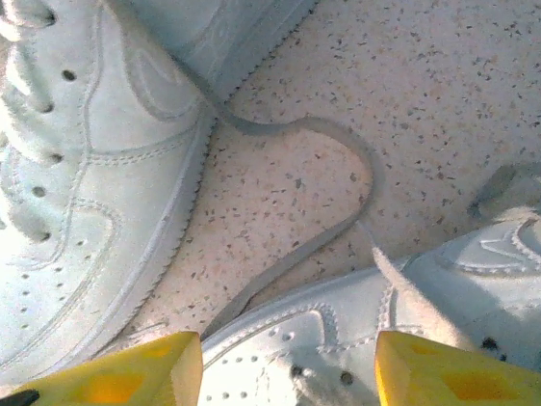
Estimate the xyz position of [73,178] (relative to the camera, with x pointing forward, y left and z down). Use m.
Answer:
(0.128, 0.066, -0.008)

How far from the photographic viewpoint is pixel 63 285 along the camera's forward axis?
0.143 meters

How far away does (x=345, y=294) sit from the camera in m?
0.124

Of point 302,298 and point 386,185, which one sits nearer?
point 302,298

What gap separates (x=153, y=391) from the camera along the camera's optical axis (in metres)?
0.064

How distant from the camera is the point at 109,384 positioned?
0.238 ft

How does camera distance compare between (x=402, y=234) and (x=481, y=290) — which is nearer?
(x=481, y=290)

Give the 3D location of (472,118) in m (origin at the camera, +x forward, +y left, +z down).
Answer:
(0.176, -0.096, -0.040)

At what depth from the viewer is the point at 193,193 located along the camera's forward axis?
185 millimetres

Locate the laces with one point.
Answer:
[329, 134]

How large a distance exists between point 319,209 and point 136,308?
0.329ft

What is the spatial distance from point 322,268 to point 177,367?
4.41 inches

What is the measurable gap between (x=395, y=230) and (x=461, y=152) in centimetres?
4.8

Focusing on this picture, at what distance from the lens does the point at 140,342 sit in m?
0.187

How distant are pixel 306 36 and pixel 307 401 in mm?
167

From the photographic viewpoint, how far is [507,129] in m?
0.173

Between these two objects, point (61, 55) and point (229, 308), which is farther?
point (229, 308)

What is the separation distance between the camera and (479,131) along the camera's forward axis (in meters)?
0.175
